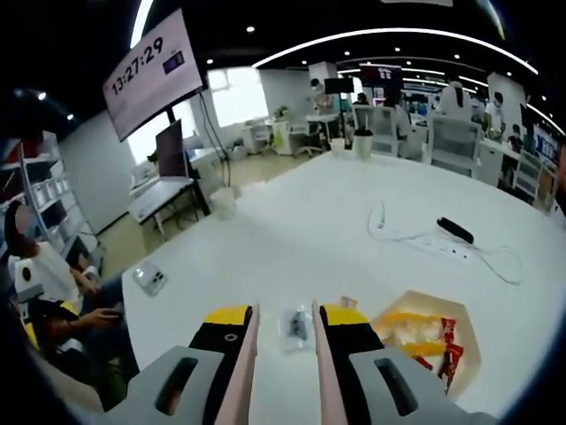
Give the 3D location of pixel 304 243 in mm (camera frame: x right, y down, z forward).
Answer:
(41, 55, 415)

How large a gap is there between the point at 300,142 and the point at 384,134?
7.964 ft

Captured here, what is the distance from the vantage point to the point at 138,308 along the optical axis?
0.997 feet

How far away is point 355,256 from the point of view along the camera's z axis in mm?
354

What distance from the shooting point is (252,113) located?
15.215ft

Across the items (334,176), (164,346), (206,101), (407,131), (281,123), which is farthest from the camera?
(206,101)

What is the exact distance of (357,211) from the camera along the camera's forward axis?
47.8cm

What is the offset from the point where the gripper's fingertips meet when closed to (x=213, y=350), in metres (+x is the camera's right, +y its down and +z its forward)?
(-0.039, -0.005, -0.073)

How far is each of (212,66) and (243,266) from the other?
5.42m

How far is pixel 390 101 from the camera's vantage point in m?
1.32

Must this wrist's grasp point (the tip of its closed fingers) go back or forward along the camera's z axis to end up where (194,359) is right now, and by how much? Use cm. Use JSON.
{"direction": "back", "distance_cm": 8.0}

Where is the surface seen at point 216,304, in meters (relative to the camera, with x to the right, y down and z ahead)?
(-0.133, 0.160, 0.312)

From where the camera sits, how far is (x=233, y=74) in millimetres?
3858

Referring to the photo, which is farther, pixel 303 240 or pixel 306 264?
pixel 303 240

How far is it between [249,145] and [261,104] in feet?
5.04

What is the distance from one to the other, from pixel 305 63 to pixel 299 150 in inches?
145.88

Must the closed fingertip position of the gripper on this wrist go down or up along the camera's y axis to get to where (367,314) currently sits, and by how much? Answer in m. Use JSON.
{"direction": "down", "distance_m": 0.094}

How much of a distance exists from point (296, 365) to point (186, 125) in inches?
191.04

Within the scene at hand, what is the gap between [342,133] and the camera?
136.96 inches

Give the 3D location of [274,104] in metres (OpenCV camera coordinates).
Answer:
(-0.352, -3.472, 4.923)

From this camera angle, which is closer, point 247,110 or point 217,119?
point 217,119

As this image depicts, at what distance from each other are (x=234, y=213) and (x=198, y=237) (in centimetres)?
13.7

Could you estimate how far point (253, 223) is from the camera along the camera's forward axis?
0.52 m

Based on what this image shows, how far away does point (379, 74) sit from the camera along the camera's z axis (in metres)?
1.72

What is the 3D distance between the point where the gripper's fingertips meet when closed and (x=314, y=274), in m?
0.22

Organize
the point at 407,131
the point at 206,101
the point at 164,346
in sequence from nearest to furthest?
the point at 164,346
the point at 407,131
the point at 206,101

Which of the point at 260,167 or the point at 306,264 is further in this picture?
the point at 260,167
